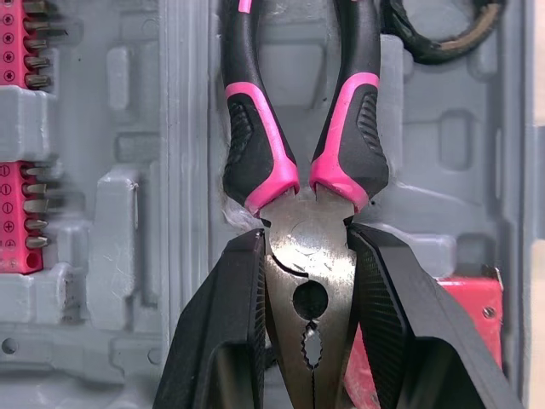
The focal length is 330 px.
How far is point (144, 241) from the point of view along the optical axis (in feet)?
0.456

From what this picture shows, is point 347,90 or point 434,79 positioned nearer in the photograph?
point 347,90

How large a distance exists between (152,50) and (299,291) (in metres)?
0.120

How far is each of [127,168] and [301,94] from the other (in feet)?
0.265

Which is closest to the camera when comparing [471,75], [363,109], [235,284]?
[235,284]

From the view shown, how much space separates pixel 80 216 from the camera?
5.80 inches

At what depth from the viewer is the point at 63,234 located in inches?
5.78

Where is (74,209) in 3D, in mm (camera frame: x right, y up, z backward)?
(-89, -1, -148)

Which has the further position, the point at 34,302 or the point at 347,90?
the point at 34,302

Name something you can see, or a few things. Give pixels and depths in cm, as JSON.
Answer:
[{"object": "red tape measure", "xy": [483, 298], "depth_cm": 12.2}]

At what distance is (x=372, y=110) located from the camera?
0.309 ft

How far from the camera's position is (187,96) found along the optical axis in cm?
13.4

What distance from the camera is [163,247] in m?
0.137

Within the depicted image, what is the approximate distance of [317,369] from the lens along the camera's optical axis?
8.2 centimetres

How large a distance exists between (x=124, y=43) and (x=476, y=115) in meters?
0.151

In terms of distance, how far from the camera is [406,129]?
13.5 centimetres

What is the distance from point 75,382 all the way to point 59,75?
0.448 feet

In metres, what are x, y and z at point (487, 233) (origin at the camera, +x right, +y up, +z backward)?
(0.084, -0.011, -0.131)
